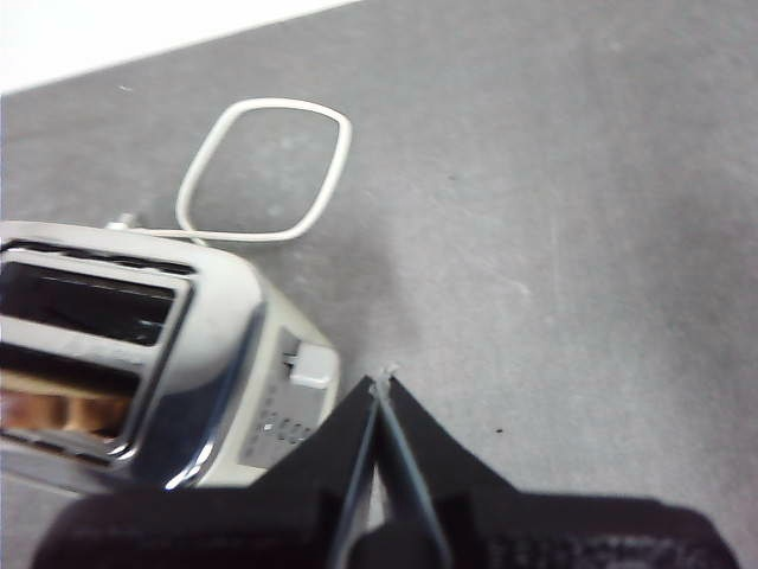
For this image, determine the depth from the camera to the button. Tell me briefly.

Looks like 336 millimeters.

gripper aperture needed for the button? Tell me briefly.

Just about 28 millimeters.

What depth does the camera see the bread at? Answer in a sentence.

The depth is 278 millimeters.

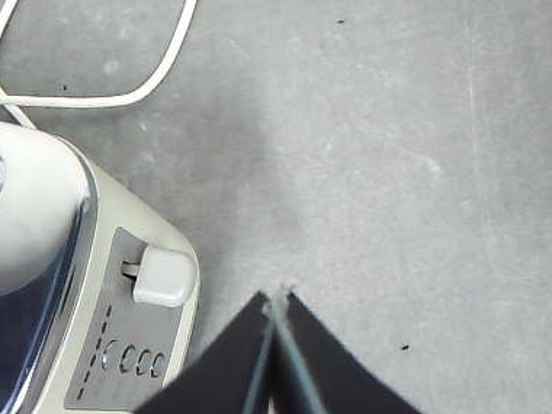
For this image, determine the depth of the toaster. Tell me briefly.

Looks like 277 millimeters.

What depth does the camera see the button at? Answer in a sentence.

The depth is 315 millimeters.

